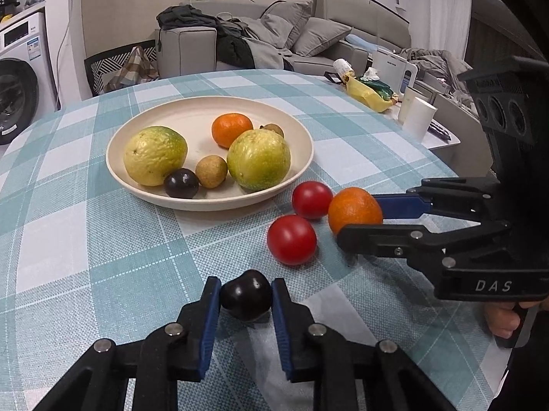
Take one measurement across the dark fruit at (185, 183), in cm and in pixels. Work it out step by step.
Physical size: about 2.6 cm
Opposite edges: (163, 183), (198, 183)
Size in the image = 198 - 163 = 35 px
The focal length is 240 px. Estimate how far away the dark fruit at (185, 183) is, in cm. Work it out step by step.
Distance = focal length * physical size / size in the image = 240 * 2.6 / 35 = 17.8 cm
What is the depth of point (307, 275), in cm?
14.9
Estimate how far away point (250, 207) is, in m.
0.185
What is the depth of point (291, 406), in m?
0.095
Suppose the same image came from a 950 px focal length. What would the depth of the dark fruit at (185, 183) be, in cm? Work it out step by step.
Distance = focal length * physical size / size in the image = 950 * 2.6 / 35 = 70.6 cm
